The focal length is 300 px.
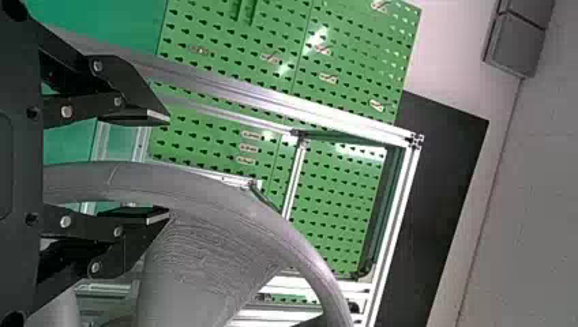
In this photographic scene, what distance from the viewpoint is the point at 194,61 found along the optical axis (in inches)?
40.92

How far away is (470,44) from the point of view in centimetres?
153.4

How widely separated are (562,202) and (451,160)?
524 millimetres

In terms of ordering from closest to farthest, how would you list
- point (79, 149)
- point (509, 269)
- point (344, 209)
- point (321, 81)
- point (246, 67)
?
point (79, 149) → point (246, 67) → point (321, 81) → point (344, 209) → point (509, 269)

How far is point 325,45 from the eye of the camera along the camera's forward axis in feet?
3.859

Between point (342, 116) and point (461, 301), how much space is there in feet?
6.284

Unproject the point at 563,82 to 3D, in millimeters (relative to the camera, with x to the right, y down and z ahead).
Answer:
(1406, -425, 1490)

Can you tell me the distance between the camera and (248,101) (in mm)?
289

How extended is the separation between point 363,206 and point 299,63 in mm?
676

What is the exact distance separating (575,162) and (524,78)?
550 mm

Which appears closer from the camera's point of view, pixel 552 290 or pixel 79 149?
pixel 79 149

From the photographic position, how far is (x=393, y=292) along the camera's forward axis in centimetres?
152.4

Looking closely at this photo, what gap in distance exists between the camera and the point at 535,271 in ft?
4.755

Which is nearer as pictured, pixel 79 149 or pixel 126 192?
pixel 126 192

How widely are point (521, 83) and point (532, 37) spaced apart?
0.243 metres

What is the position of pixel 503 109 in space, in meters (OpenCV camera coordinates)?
(1.220, -0.317, 1.650)

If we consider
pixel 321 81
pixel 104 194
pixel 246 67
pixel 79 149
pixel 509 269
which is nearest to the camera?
pixel 104 194

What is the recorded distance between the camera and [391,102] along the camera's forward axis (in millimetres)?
1298

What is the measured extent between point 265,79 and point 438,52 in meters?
0.952

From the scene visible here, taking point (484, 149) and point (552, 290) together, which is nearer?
point (552, 290)

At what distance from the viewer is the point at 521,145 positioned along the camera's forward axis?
5.268ft

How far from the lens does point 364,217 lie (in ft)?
4.363

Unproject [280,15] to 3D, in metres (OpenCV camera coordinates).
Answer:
(-0.031, -0.569, 1.110)
